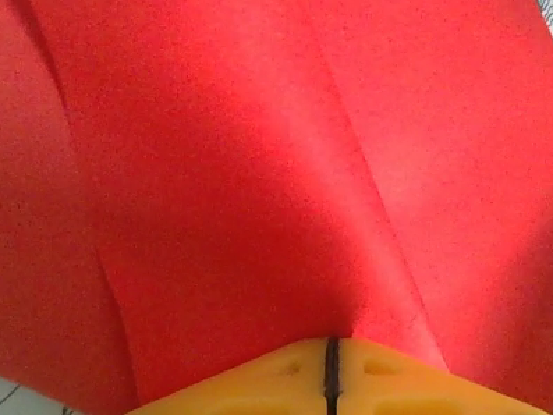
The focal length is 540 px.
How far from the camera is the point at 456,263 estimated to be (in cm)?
10.4

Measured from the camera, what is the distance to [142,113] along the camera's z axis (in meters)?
0.07

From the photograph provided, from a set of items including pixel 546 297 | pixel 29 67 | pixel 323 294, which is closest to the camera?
pixel 29 67

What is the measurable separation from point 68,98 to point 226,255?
29 millimetres

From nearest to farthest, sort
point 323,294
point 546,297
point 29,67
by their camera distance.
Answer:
point 29,67 < point 323,294 < point 546,297

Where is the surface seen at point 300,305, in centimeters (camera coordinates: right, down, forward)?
(0.4, 1.5, 8.4)

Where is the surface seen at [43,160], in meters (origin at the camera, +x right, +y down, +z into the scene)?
(-0.027, -0.005, 0.064)

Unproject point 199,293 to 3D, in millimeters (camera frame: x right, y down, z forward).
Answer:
(-10, 12, 77)

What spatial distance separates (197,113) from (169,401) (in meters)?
0.04

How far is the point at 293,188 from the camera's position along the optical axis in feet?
0.25

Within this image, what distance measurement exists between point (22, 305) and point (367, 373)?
0.04m

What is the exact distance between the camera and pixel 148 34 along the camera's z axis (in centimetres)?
6.3

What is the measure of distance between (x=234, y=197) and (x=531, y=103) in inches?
2.62

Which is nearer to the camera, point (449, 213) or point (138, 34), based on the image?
point (138, 34)

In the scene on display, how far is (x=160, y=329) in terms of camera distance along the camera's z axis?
0.08 metres

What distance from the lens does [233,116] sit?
0.229 ft

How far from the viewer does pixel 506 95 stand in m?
0.10

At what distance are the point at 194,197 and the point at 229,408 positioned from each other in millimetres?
27

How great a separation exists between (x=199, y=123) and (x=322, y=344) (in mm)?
41

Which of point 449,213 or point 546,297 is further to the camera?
point 546,297

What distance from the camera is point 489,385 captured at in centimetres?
12.0

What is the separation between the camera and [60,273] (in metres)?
0.07

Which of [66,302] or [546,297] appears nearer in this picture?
[66,302]
